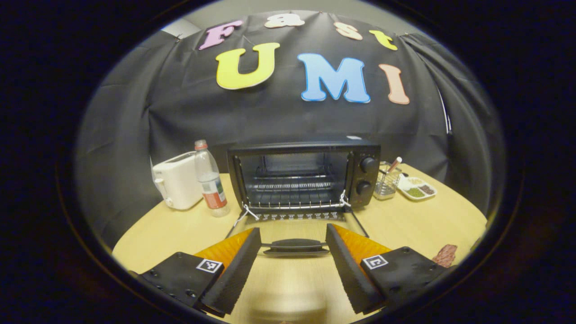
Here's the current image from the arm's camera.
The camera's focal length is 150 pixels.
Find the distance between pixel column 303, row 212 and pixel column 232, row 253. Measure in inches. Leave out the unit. 11.0
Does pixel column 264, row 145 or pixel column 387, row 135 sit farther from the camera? pixel column 387, row 135
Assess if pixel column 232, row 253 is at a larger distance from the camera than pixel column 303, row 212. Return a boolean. False
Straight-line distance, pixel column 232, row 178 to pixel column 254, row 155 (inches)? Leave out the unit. 3.6
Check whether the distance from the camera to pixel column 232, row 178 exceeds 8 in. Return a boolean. True
